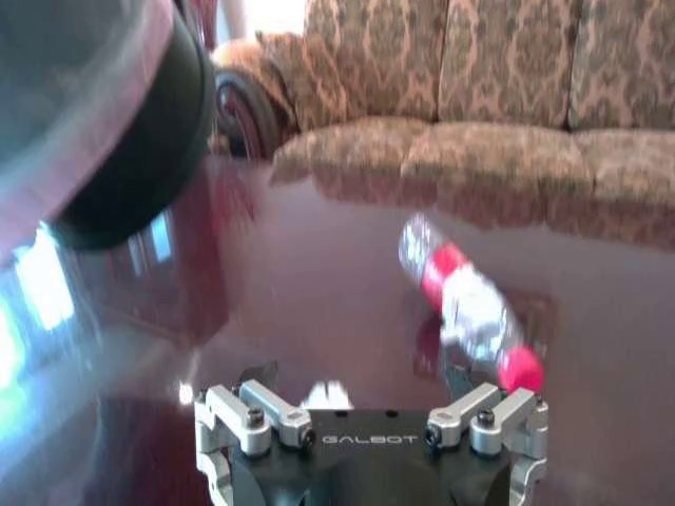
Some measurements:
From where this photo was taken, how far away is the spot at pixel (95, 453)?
Depth: 0.273 metres.
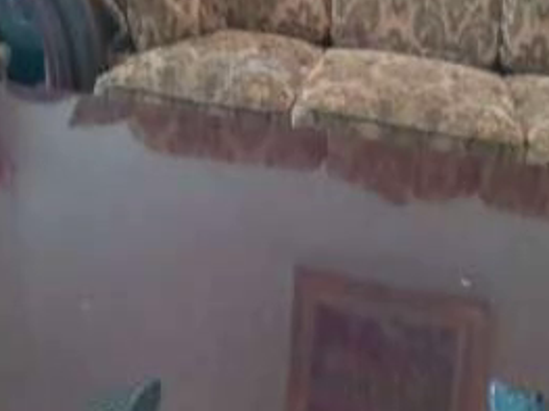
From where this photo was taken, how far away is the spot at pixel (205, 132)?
Depth: 1.298 metres.
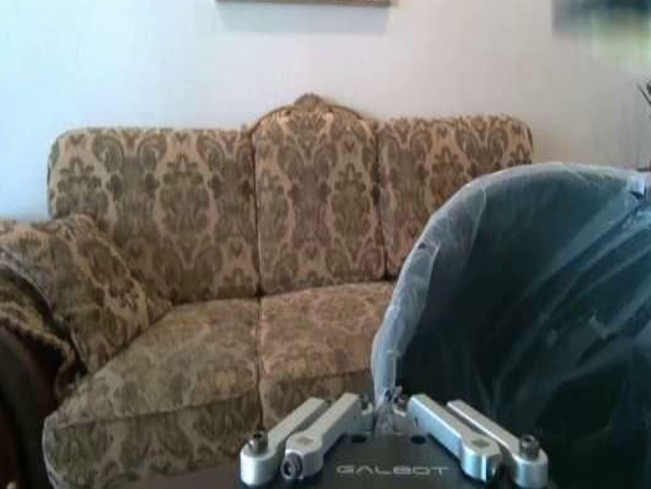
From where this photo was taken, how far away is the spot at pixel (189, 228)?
Depth: 1.644 metres.
